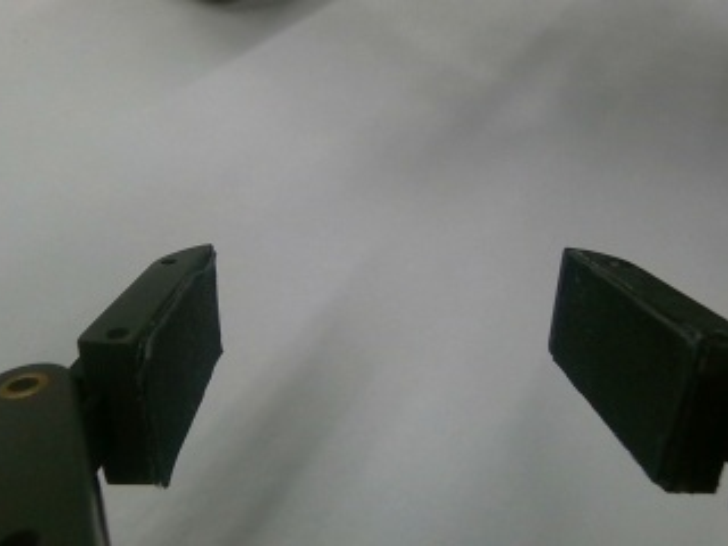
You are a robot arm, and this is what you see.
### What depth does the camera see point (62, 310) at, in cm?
14.7cm

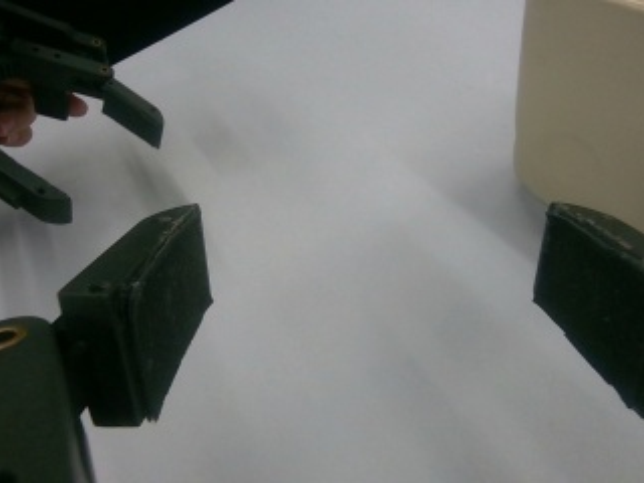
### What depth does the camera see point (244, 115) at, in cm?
34.1cm

